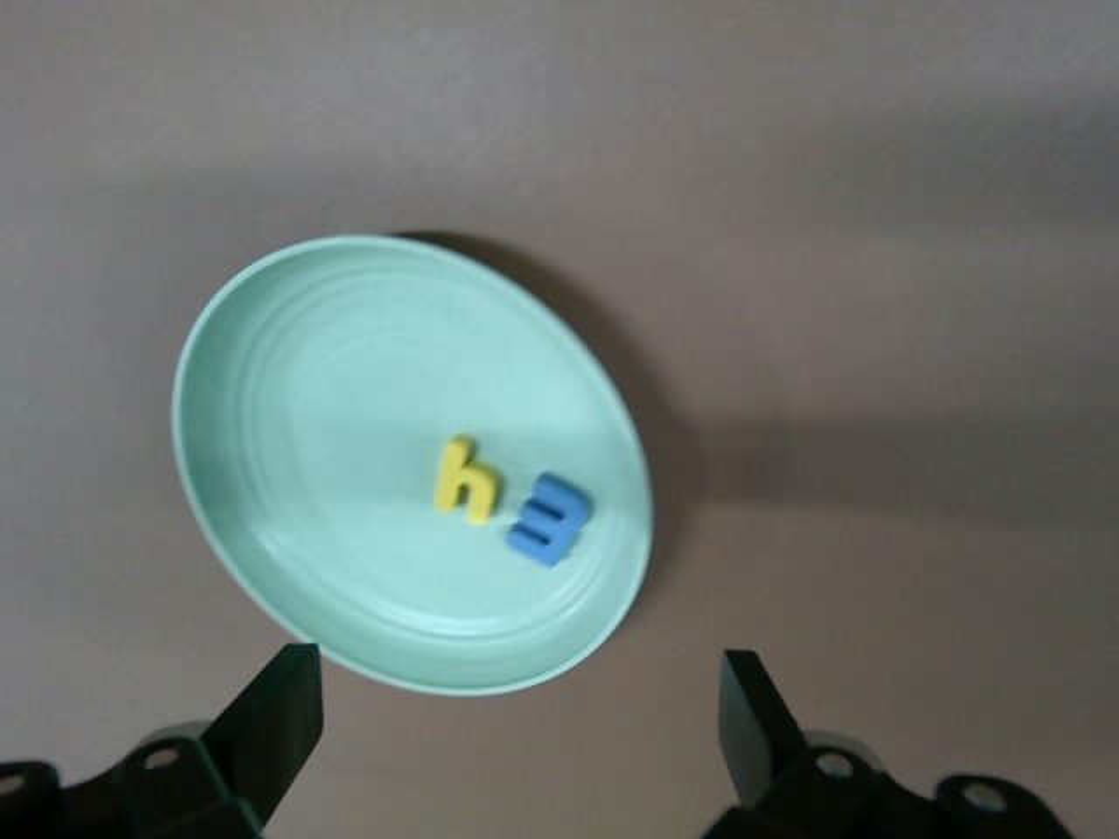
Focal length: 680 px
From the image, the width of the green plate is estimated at 20 cm.
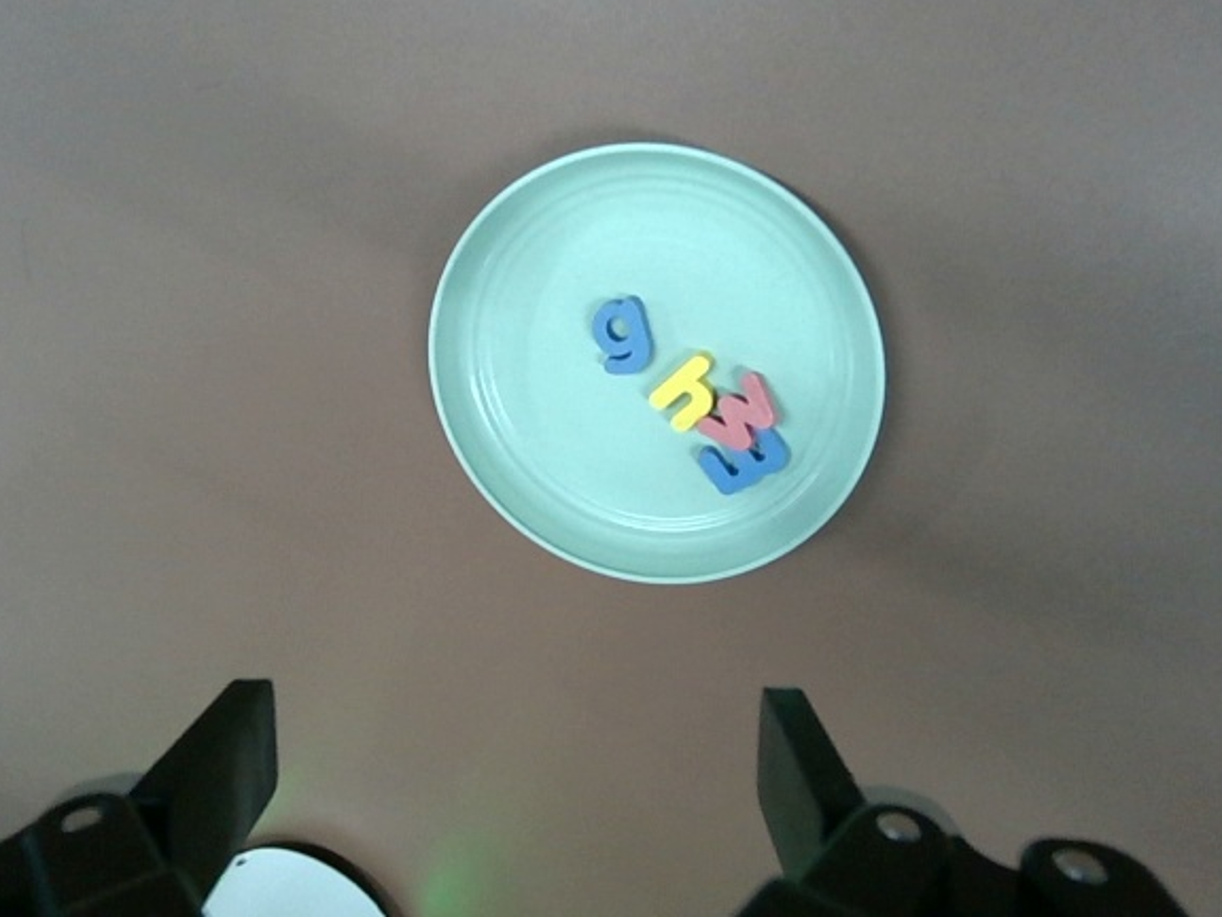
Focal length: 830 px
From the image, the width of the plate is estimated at 20 cm.
